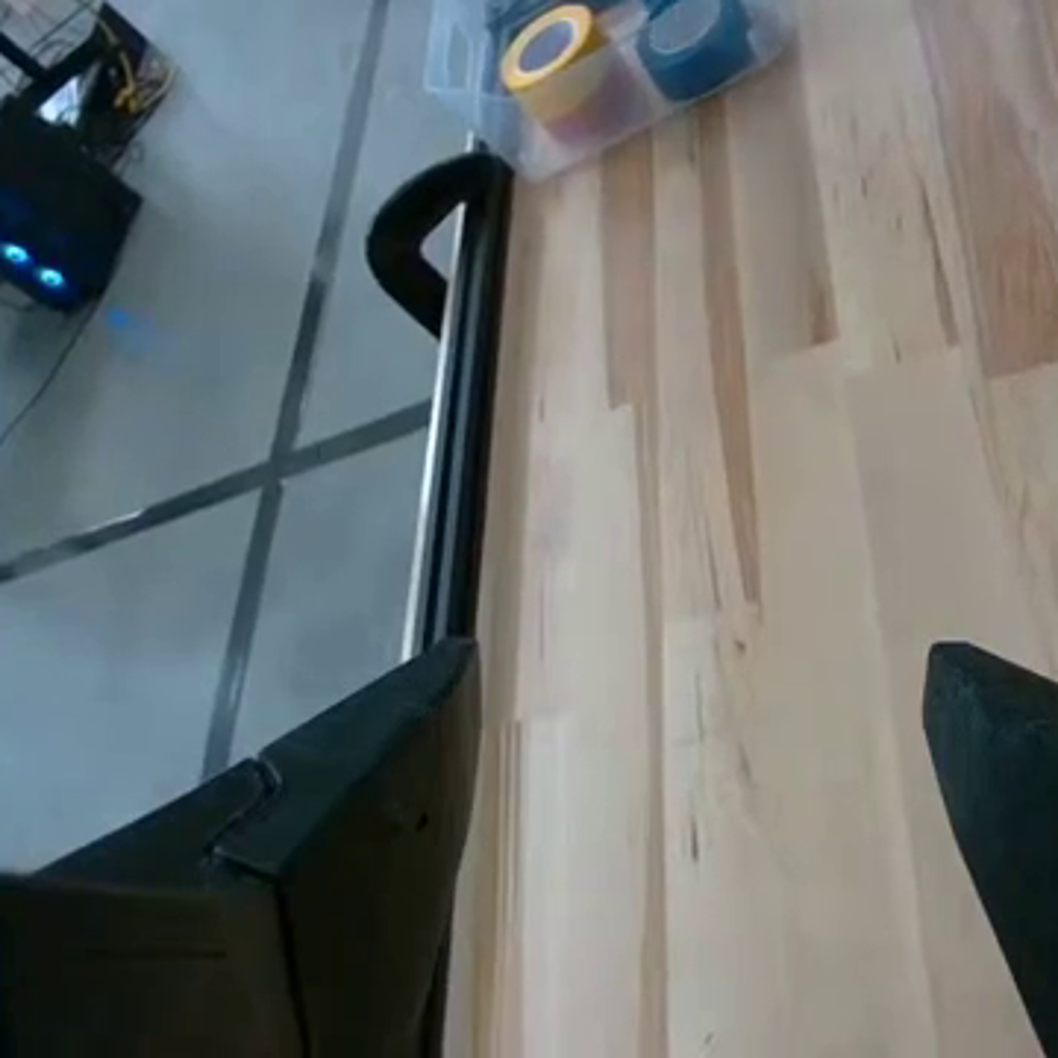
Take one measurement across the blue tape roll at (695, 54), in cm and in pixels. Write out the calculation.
True size ≈ 6.2 cm
Opposite edges: (639, 51), (753, 51)
Size in the image = 753 - 639 = 114 px
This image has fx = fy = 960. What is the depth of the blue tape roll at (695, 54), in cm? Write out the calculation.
Distance = focal length * true size / size in the image = 960 * 6.2 / 114 = 52.2 cm
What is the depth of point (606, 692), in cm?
38.5
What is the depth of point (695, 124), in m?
0.515
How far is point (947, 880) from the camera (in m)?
0.291
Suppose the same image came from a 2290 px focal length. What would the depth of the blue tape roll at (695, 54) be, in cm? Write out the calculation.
Distance = focal length * true size / size in the image = 2290 * 6.2 / 114 = 124.5 cm
